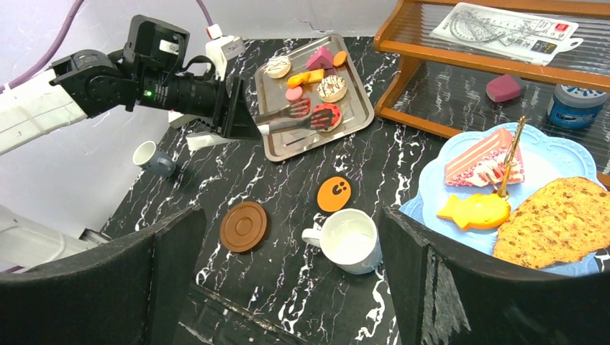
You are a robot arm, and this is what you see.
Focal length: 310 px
in camera coordinates (x right, y down, z forward), what is the position of the pink cake slice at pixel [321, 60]? use centimetres.
(3.9, -28.7, 77.6)
